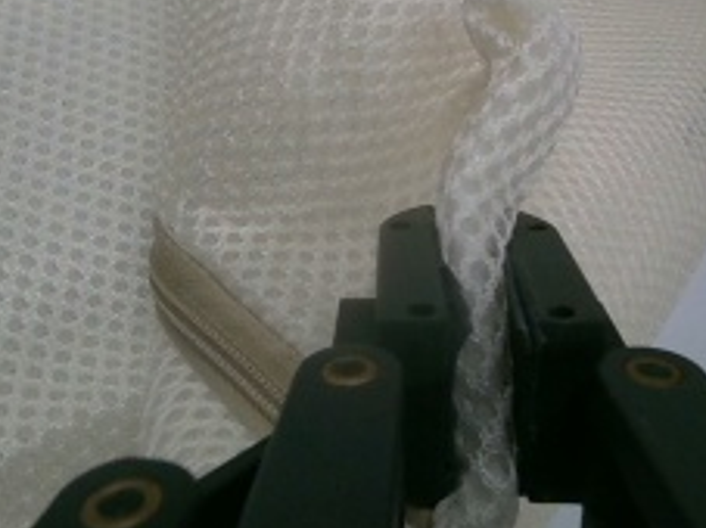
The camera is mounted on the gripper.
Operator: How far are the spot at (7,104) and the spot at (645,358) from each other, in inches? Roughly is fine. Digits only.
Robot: 5
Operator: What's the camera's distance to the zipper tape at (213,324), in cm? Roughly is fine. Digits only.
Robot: 12
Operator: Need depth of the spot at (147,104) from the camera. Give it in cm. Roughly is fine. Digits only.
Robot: 15
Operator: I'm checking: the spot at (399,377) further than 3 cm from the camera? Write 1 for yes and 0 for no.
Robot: 1
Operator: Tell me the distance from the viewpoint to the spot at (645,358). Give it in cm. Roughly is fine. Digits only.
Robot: 7
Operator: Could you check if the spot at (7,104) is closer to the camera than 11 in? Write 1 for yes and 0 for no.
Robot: 1
